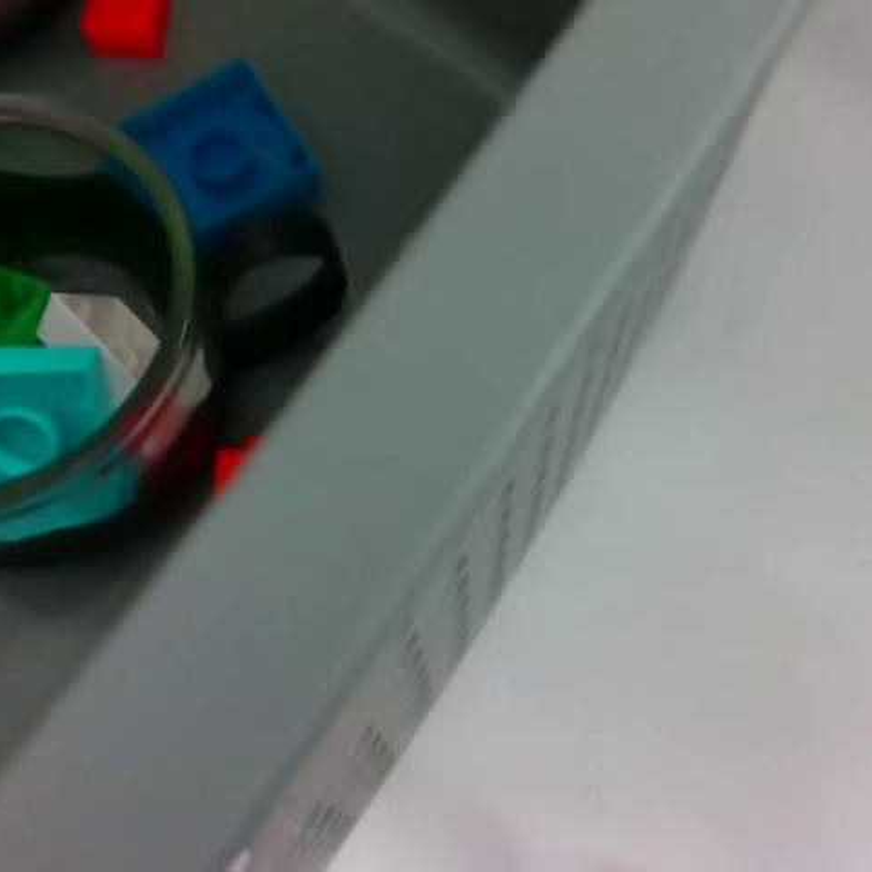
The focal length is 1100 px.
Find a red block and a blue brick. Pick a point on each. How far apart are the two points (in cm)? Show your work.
Red block: at (122, 28), depth: about 23.9 cm
Blue brick: at (237, 162), depth: about 22.2 cm
Gap across the image: about 4.2 cm
Depth gap = 23.9 - 22.2 = 1.7 cm
Distance = sqrt(gap across the image^2 + depth gap^2) = sqrt(4.2^2 + 1.7^2) = 4.5 cm
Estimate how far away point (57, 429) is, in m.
0.189
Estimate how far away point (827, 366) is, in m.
0.223
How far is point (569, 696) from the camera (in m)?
0.204
